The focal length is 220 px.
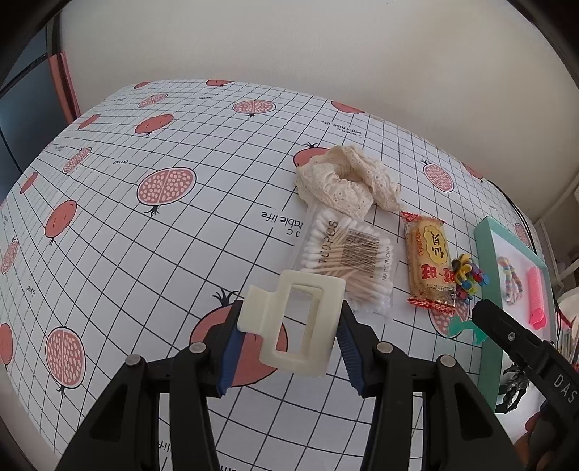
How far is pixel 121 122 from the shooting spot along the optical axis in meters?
0.289

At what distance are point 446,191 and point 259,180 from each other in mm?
273

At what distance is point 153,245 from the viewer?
17.4 cm

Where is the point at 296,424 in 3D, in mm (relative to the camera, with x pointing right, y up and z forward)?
(5, -120, 118)

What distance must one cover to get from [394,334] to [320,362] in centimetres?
9.5

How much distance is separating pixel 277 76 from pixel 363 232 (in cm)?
47.2

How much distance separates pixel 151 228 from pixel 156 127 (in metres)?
0.217

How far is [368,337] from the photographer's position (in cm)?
8.4

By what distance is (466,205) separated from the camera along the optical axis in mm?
262

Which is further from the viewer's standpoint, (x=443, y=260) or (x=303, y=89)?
(x=303, y=89)

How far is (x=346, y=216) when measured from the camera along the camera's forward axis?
0.177m

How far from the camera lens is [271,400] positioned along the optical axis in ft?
0.414

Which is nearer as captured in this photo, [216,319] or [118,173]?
[216,319]

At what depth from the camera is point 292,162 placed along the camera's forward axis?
0.247 m

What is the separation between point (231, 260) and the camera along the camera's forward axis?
176mm

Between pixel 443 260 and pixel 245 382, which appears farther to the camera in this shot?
pixel 443 260

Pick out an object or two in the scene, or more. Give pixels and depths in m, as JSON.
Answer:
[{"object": "cotton swab bag", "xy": [347, 261], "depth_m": 0.159}, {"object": "cream hair clip", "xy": [290, 326], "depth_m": 0.155}]

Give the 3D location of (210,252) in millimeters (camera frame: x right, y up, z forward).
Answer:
(-65, -2, 178)
